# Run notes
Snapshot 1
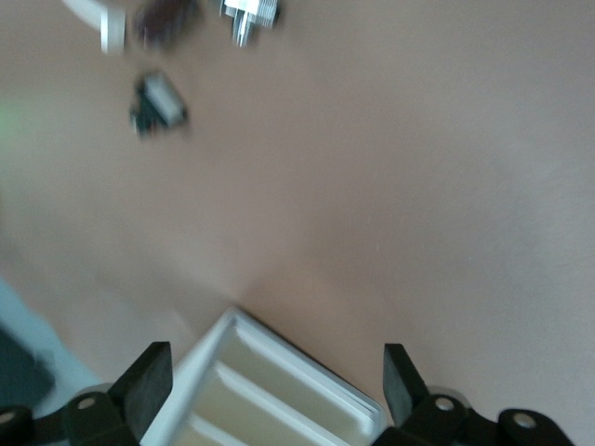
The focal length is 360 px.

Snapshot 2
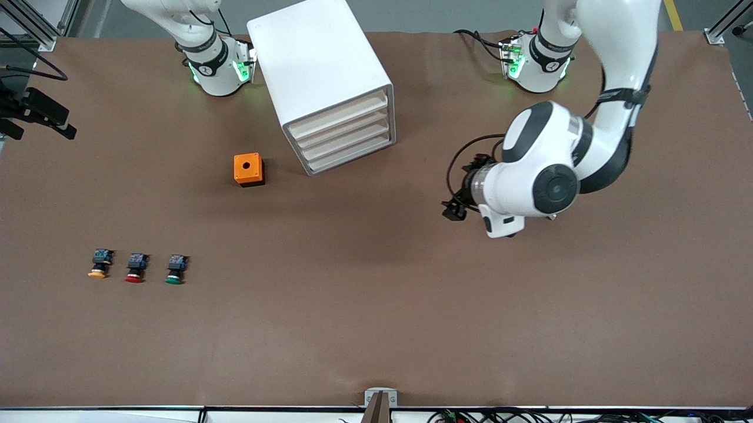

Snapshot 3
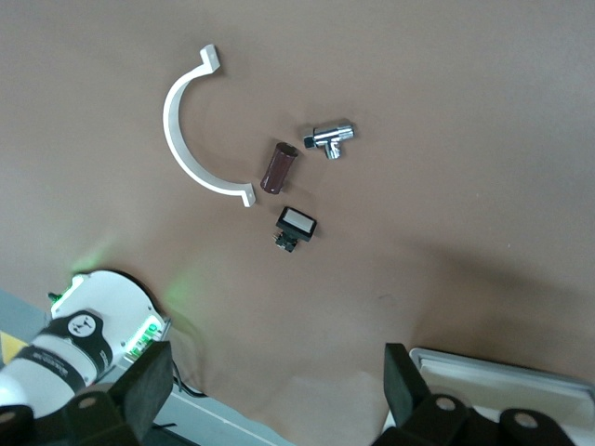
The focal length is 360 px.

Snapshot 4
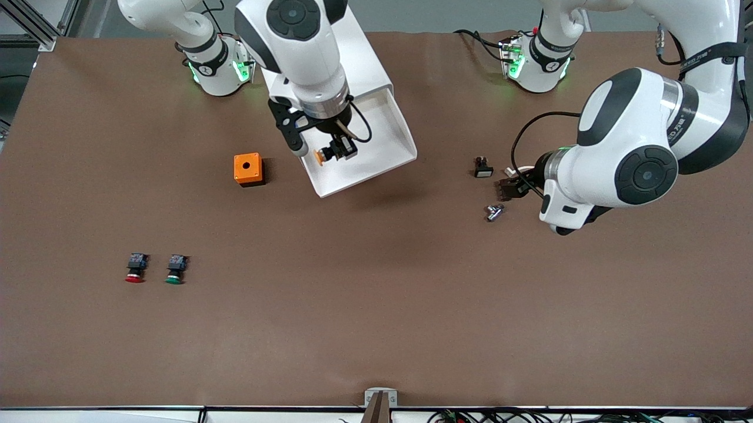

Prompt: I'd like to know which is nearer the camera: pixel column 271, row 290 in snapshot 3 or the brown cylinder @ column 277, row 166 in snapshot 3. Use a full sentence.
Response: Of the brown cylinder @ column 277, row 166 in snapshot 3 and pixel column 271, row 290 in snapshot 3, the one nearer the lens is the brown cylinder @ column 277, row 166 in snapshot 3.

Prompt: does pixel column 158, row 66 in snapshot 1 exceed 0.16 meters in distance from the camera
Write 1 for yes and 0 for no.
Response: 1

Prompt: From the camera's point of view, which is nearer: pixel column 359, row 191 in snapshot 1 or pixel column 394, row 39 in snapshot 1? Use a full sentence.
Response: Measured from the camera, the closer of pixel column 359, row 191 in snapshot 1 and pixel column 394, row 39 in snapshot 1 is pixel column 394, row 39 in snapshot 1.

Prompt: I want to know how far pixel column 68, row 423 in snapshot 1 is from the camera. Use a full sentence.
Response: The photo places pixel column 68, row 423 in snapshot 1 at a depth of 0.096 meters.

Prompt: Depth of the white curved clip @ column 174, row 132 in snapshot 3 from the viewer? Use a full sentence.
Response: The white curved clip @ column 174, row 132 in snapshot 3 sits 0.463 meters from the camera.

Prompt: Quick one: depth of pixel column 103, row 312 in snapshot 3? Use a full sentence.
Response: Pixel column 103, row 312 in snapshot 3 sits 0.605 meters from the camera.

